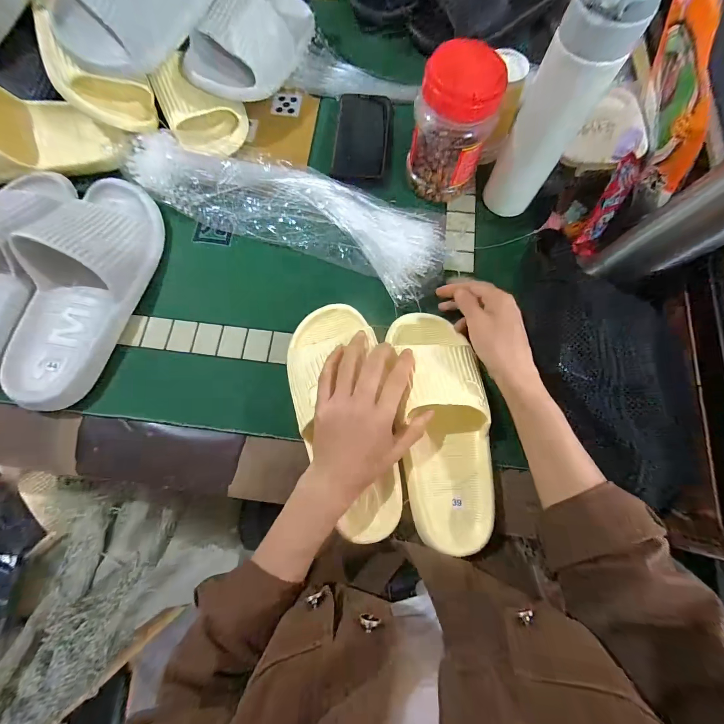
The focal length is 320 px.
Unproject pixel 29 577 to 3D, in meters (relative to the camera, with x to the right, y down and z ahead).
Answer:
(-0.537, 0.348, 0.522)

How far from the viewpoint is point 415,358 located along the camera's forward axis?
0.335 metres

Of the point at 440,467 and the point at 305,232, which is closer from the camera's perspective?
the point at 440,467

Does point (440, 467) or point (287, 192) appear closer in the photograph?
point (440, 467)

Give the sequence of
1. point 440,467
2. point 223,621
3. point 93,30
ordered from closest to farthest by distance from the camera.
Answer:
point 223,621, point 440,467, point 93,30

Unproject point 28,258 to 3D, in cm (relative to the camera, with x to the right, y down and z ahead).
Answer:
(-36.7, -11.4, 35.5)

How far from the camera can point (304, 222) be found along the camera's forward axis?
16.86 inches

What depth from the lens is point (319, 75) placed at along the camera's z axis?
19.72 inches

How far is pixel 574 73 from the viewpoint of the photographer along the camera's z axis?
273mm

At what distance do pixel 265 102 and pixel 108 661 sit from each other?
2.672ft

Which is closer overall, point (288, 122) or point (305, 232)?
point (305, 232)

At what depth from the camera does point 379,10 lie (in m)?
0.560

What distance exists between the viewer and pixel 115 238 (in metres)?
0.384

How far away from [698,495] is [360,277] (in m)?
0.423

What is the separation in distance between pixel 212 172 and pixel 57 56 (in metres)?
0.225

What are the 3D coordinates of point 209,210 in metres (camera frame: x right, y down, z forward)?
(-0.204, -0.203, 0.434)

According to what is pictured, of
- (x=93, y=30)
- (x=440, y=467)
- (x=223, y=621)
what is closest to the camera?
(x=223, y=621)

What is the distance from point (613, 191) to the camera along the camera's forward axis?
396mm

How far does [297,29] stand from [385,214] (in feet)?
1.210

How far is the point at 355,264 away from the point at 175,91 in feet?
1.115

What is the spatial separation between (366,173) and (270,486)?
0.433 m

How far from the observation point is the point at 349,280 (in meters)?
0.427

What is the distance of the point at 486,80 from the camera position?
0.326 metres
